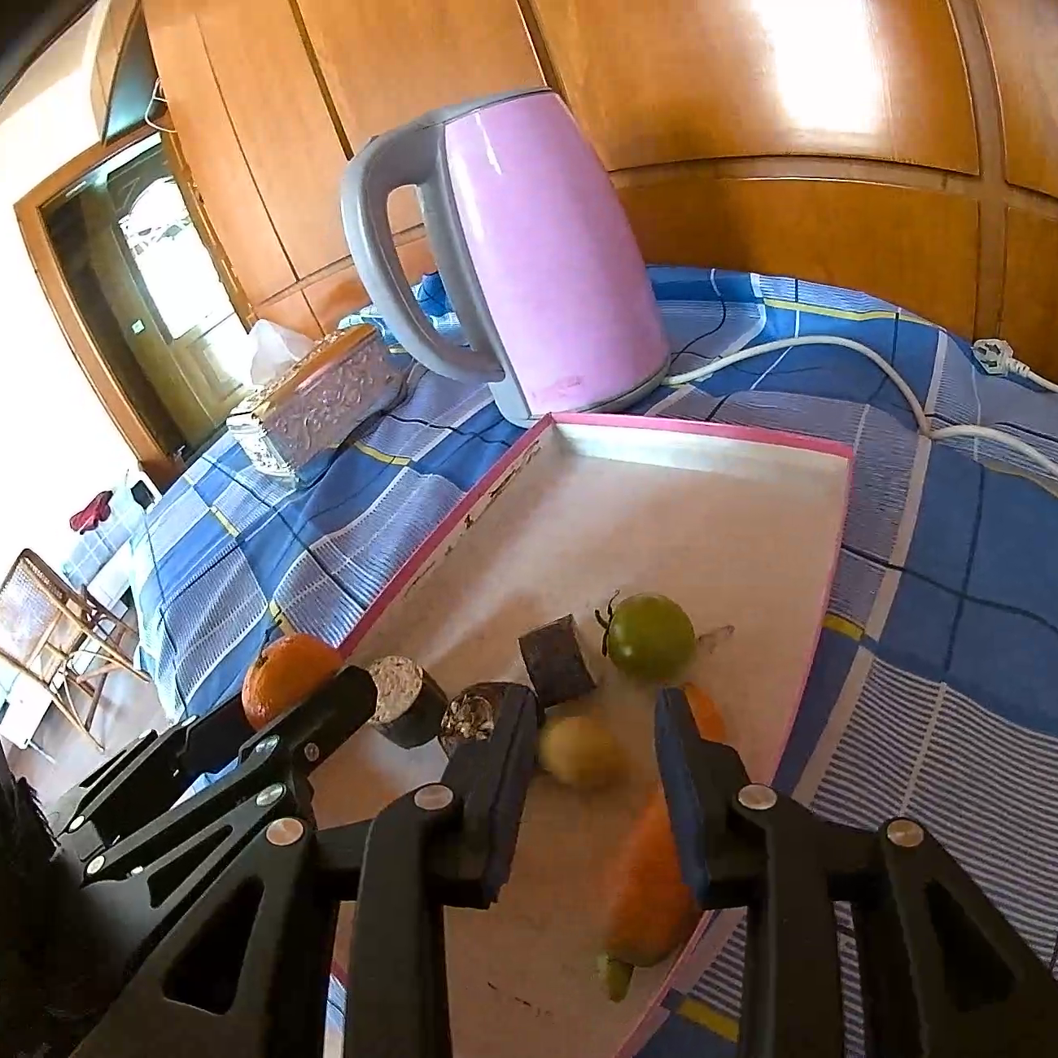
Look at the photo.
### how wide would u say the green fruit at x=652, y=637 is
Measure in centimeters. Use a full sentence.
The span of the green fruit at x=652, y=637 from edge to edge is 3.5 centimeters.

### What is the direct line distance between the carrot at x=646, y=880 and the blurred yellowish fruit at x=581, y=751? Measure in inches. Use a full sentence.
The distance separating the carrot at x=646, y=880 and the blurred yellowish fruit at x=581, y=751 is roughly 2.0 inches.

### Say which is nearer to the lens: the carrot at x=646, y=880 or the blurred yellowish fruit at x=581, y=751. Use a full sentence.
Between the carrot at x=646, y=880 and the blurred yellowish fruit at x=581, y=751, the one closer to the camera is the carrot.

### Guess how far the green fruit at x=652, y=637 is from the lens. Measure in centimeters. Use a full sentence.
The green fruit at x=652, y=637 has a depth from the camera of 18.1 centimeters.

